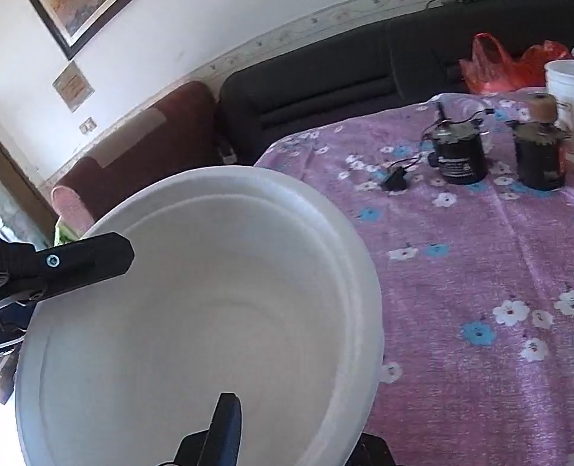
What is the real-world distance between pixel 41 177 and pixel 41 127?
1.923 ft

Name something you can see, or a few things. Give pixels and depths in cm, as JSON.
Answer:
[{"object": "big white plate", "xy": [202, 339], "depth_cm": 15.5}]

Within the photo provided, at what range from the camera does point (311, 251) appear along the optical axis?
13.3cm

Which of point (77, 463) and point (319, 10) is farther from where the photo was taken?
point (319, 10)

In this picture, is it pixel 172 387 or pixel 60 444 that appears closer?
pixel 60 444

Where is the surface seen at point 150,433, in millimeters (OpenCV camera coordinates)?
(-59, 84, 131)

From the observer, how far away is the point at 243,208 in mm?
153

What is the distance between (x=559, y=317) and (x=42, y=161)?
135.41 inches

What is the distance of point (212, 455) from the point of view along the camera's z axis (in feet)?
0.240

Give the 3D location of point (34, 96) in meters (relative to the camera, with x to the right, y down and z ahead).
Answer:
(-1.889, -1.174, 2.184)

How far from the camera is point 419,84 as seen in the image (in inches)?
48.14

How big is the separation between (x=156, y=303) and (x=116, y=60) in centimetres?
226.1

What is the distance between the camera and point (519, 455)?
0.144 metres

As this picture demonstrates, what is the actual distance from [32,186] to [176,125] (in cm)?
213.1

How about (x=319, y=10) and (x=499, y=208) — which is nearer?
(x=499, y=208)

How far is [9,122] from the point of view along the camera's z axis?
2409 millimetres

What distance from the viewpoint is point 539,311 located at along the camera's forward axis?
0.686ft

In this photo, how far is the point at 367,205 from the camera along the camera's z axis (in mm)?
412
